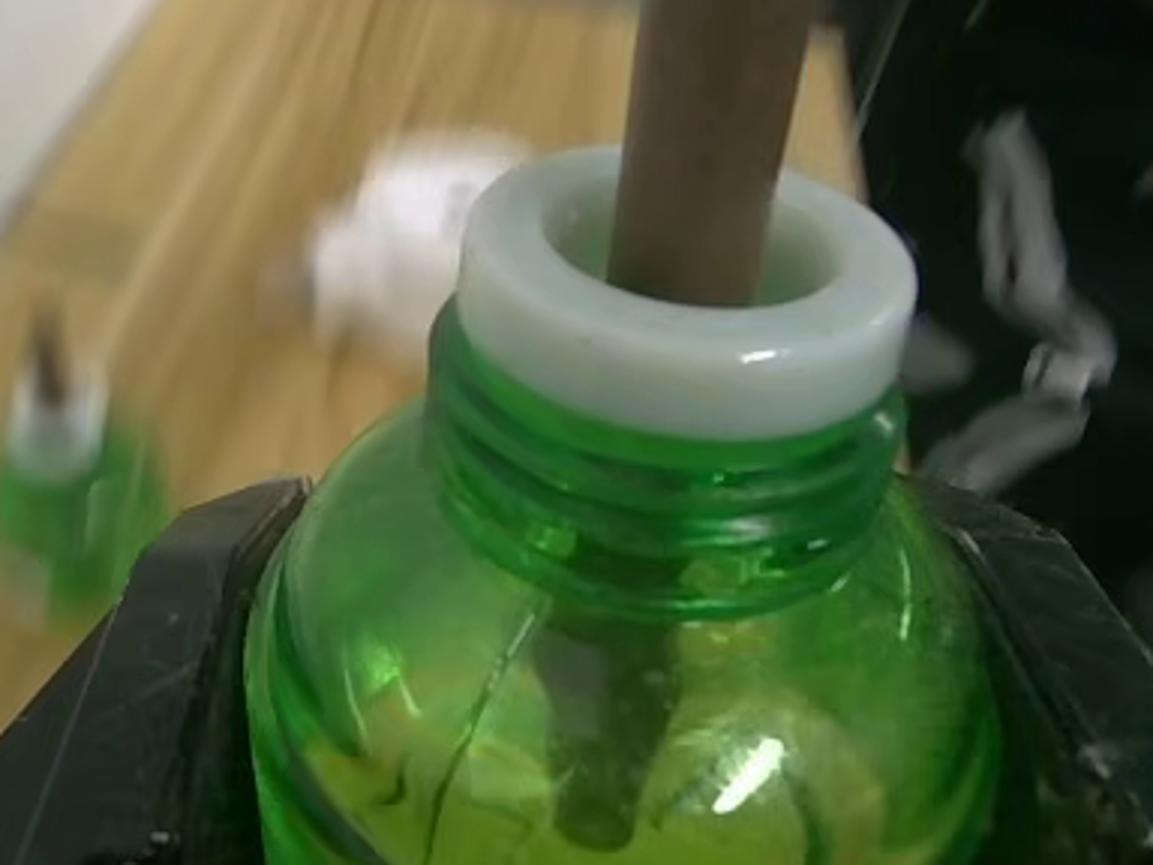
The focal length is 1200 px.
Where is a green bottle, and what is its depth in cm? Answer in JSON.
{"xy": [707, 554], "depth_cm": 6.0}
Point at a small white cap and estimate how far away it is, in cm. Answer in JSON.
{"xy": [794, 361], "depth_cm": 5.7}
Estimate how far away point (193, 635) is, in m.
0.07
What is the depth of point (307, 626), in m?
0.07
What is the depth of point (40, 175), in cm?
40.7
